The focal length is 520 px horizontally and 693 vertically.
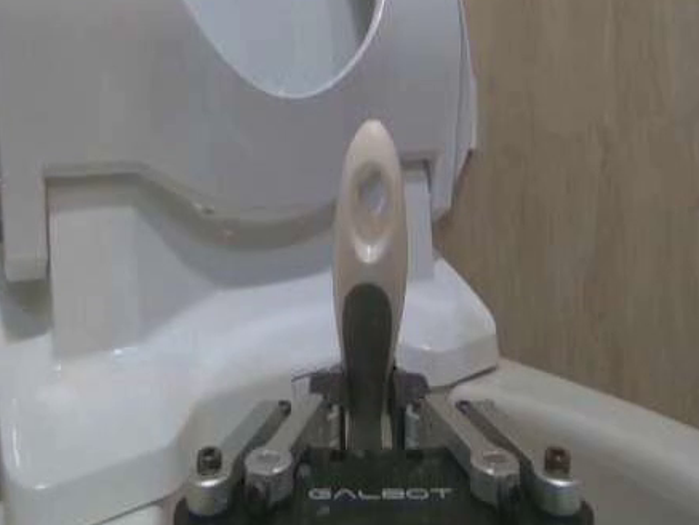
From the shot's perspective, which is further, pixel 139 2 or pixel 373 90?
pixel 373 90

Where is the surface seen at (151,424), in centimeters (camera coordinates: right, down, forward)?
(-11.4, 7.0, 30.0)

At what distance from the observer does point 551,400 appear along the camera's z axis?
15.41 inches

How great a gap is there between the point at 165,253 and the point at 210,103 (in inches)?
3.36

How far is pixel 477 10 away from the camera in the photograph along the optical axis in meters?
0.852

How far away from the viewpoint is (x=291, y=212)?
0.413 metres

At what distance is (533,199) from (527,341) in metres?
0.168

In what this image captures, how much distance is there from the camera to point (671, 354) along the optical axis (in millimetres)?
649

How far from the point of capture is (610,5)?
674 mm

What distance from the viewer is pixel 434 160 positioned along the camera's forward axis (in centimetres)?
47.7

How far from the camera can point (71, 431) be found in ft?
0.912

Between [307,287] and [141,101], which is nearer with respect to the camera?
[141,101]

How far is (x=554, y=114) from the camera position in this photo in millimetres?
755

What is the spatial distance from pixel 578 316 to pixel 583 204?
4.75 inches

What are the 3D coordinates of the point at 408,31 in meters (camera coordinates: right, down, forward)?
(0.051, -0.153, 0.447)

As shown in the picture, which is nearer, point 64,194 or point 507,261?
point 64,194

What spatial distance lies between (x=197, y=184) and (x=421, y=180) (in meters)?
0.208
